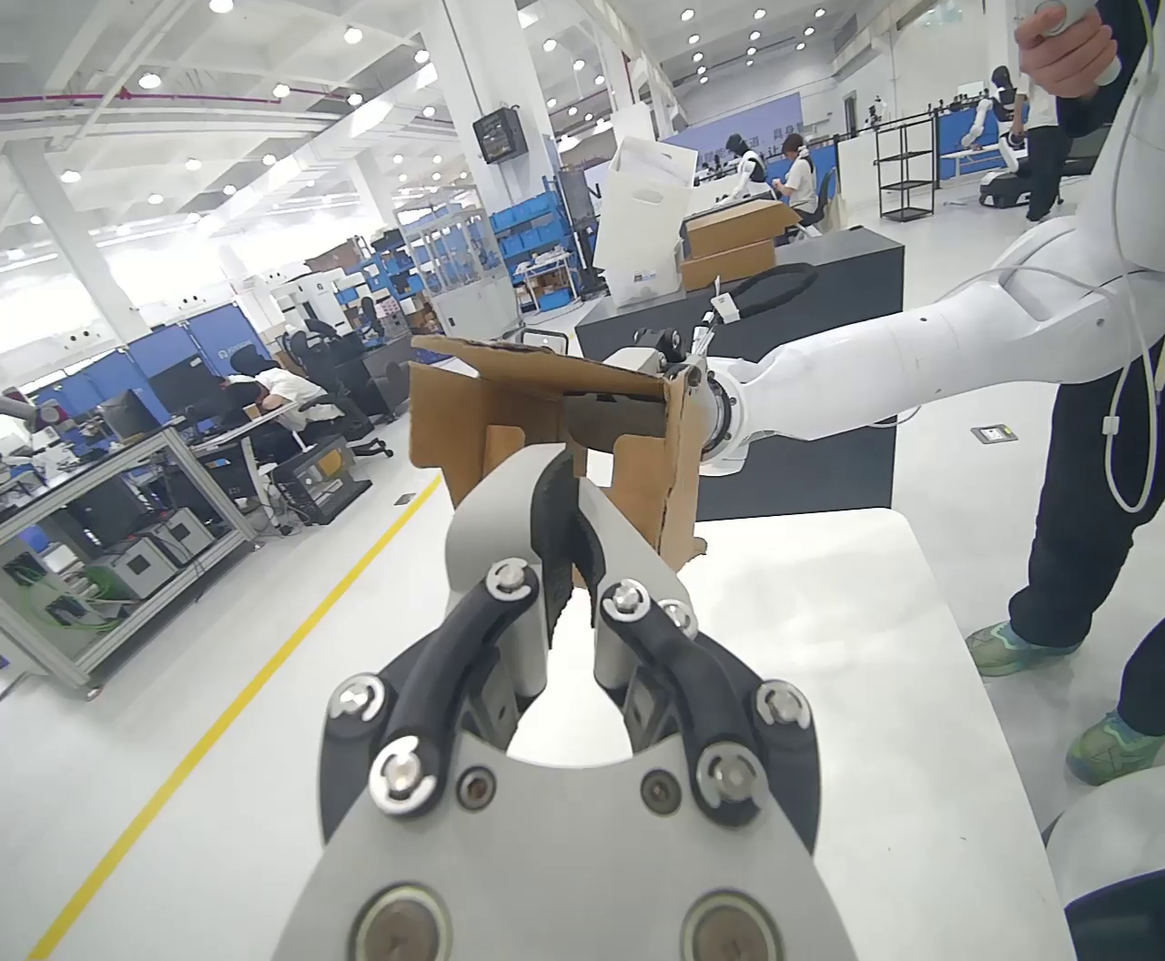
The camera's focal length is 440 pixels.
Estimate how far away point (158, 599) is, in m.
2.241
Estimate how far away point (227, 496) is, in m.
2.718
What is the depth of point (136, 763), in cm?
151.9
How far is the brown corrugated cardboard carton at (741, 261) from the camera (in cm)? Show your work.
Actual size ≈ 21.0 cm
Edges: (682, 277), (775, 253)
Size in pixels = √((775 − 682)² + (277 − 253)²) = 96 px
Distance = focal length × actual size ÷ size in pixels = 440 × 21.0 ÷ 96 = 96.2 cm
